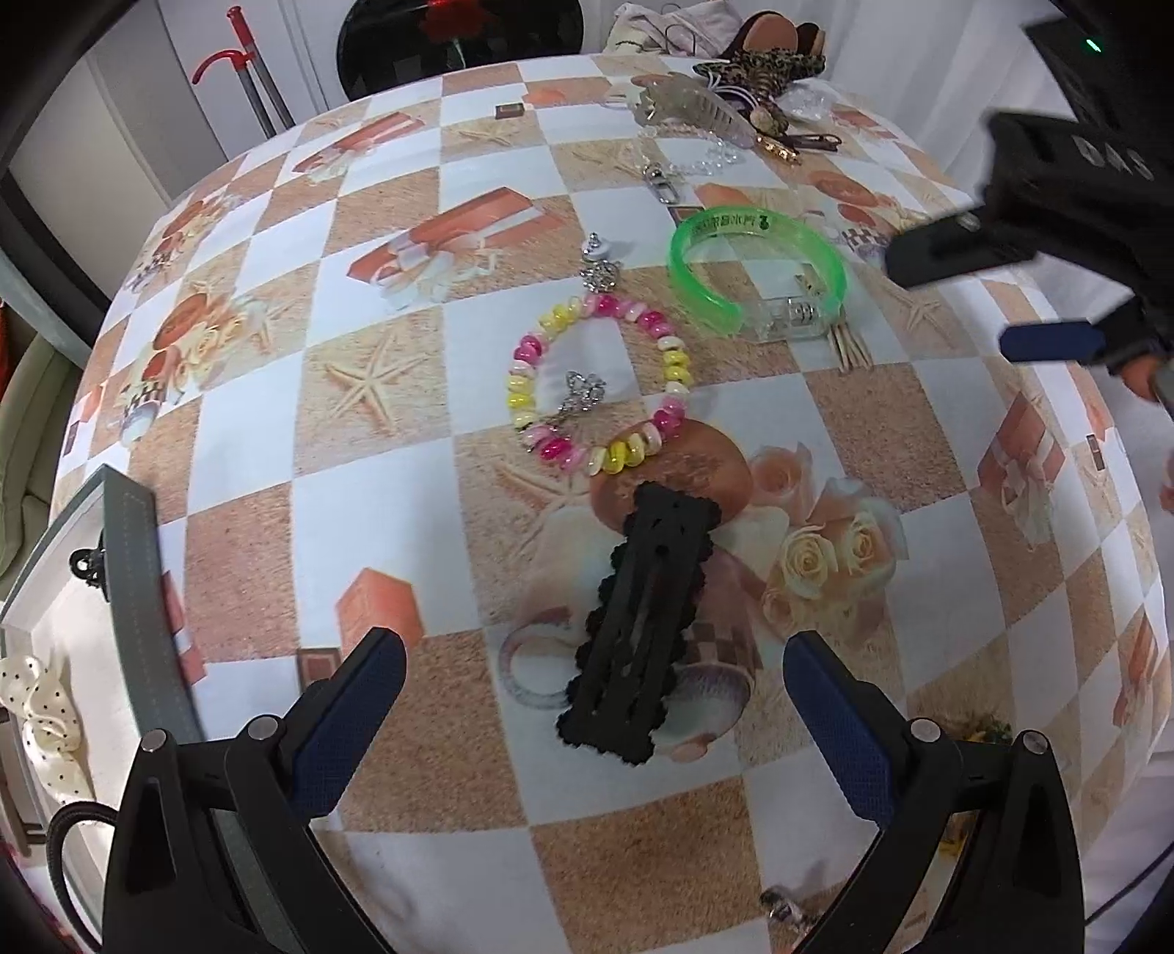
Input: Set the gripper width for the black scalloped hair clip @ x=646, y=607: how wide is it? No need to be exact. Spell it out.
Output: three centimetres
Input: What depth would a depth sensor at the camera report for the black scalloped hair clip @ x=646, y=607? No need to be exact. Spell it out.
Output: twelve centimetres
